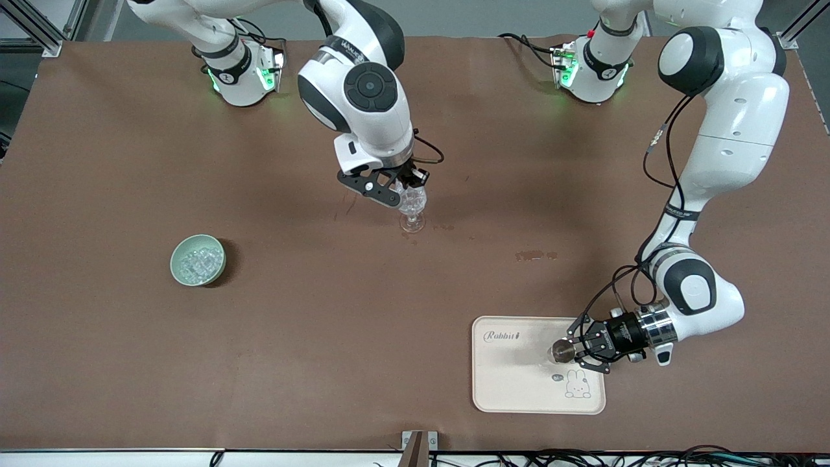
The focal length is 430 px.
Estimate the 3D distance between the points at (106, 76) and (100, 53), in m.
0.10
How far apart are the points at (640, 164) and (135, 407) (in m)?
1.44
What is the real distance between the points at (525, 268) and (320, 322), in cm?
53.7
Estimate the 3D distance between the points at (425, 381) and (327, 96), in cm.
70.0
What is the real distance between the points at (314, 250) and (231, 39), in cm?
58.9
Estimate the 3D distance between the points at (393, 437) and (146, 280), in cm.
74.7
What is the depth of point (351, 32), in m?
0.59
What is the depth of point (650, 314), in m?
0.84
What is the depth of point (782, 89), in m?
0.66
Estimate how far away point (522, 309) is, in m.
1.06
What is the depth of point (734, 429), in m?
0.96
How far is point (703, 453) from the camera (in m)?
0.94
